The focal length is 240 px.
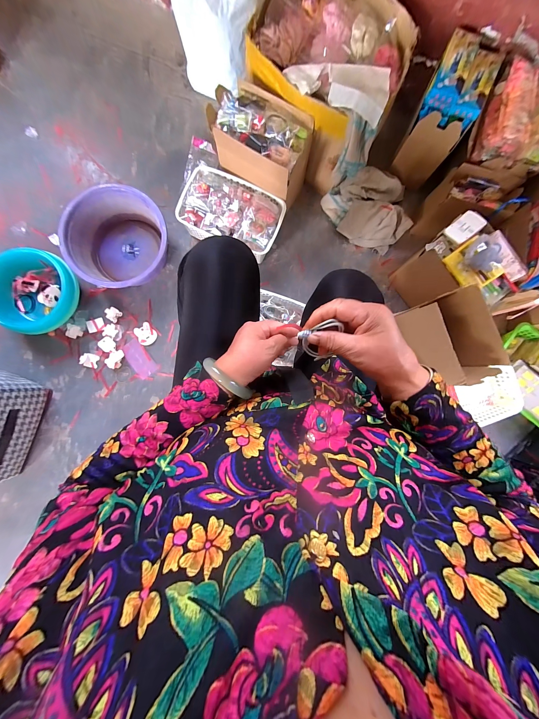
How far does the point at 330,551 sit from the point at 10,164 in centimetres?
131.8

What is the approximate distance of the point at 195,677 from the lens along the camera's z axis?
4.26 inches

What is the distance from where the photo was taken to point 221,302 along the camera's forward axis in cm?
38.1

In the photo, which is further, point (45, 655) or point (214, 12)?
point (214, 12)

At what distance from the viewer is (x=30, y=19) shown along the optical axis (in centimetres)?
84.0

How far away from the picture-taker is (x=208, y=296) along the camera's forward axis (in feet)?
1.214

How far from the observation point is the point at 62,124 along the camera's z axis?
801 millimetres

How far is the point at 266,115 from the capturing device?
62.3cm

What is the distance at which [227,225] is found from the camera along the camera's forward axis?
0.713 metres

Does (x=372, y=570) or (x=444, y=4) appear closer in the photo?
(x=372, y=570)

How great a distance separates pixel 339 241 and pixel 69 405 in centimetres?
105.1

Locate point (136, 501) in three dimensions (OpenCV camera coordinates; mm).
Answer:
(-104, 111, 190)

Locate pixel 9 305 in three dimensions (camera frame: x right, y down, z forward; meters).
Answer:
(-0.756, -0.157, 0.705)

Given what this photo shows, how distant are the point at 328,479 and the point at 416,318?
52.7 centimetres

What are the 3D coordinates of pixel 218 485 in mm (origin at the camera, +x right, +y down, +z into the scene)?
(-40, 99, 191)

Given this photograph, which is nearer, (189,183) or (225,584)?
(225,584)

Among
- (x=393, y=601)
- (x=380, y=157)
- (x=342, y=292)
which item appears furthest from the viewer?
(x=380, y=157)

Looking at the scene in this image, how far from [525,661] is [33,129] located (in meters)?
1.427

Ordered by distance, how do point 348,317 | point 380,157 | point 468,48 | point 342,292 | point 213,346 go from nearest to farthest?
point 348,317 < point 213,346 < point 342,292 < point 468,48 < point 380,157

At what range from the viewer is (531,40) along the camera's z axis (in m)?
0.641

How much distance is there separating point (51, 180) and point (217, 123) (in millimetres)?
603

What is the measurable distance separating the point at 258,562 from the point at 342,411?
16.1 cm

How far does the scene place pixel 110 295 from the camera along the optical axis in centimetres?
79.2
